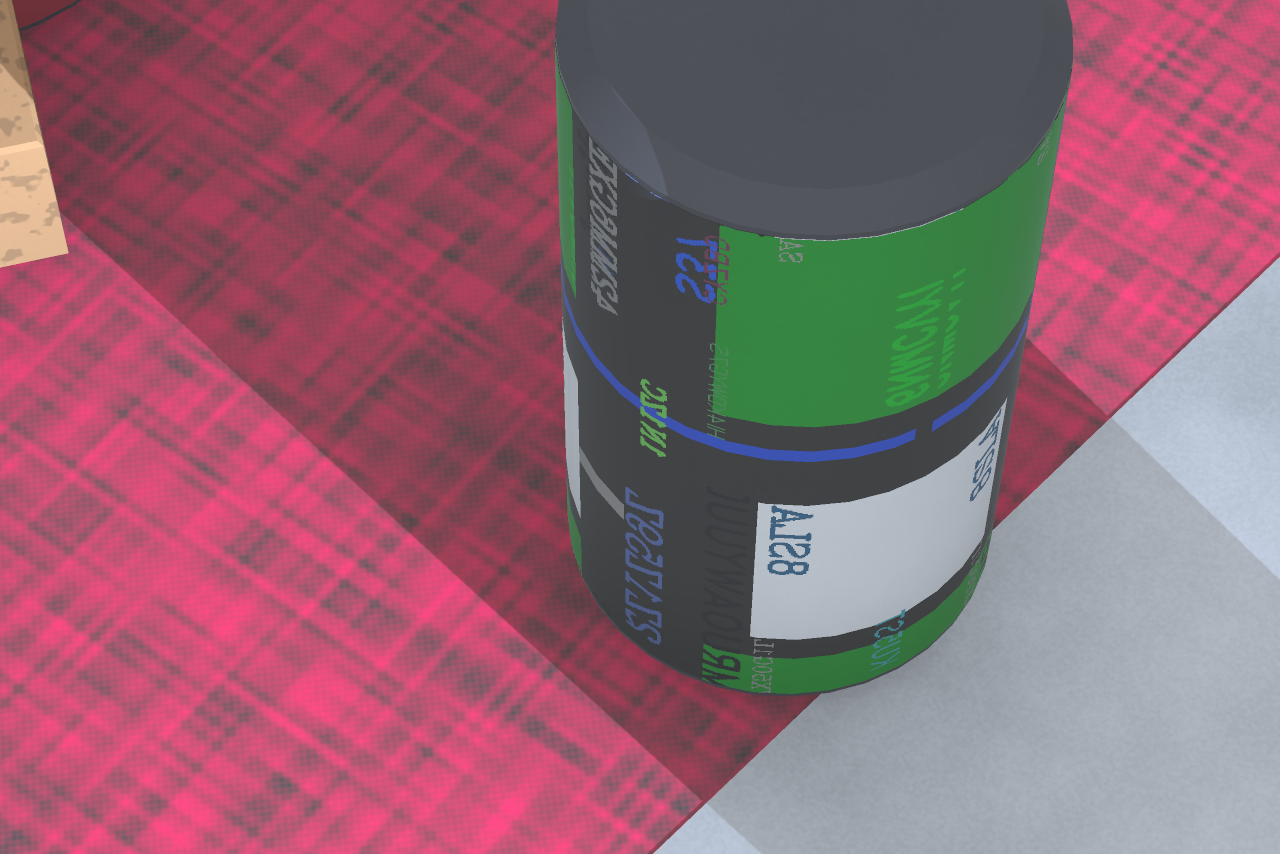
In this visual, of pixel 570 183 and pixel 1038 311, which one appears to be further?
pixel 1038 311

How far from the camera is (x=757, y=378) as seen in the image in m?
0.426

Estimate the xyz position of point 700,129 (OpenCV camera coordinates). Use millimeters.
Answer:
(7, -37, 404)

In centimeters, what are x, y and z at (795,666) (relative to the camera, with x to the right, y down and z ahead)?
(2.3, 3.6, 48.6)

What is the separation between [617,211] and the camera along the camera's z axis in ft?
1.359

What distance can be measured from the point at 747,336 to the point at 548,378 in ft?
0.383

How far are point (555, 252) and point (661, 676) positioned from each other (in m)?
0.083

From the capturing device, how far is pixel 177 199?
552mm

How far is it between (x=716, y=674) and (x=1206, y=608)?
0.257 ft

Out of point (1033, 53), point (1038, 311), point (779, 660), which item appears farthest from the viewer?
point (1038, 311)

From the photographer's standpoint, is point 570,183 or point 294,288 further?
point 294,288

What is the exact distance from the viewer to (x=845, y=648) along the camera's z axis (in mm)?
484

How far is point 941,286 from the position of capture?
415mm

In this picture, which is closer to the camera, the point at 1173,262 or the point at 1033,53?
the point at 1033,53

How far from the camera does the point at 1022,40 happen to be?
0.412 metres

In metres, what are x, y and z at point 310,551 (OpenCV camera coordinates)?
(-0.052, 0.019, 0.513)

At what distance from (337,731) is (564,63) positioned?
5.04 inches

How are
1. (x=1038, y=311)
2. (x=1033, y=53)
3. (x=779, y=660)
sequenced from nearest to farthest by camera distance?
(x=1033, y=53), (x=779, y=660), (x=1038, y=311)

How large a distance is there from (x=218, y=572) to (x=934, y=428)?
0.418 feet

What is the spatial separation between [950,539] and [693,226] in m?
0.090

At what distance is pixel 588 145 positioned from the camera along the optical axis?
41.1cm

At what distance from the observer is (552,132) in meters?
0.561

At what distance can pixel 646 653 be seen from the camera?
498 millimetres
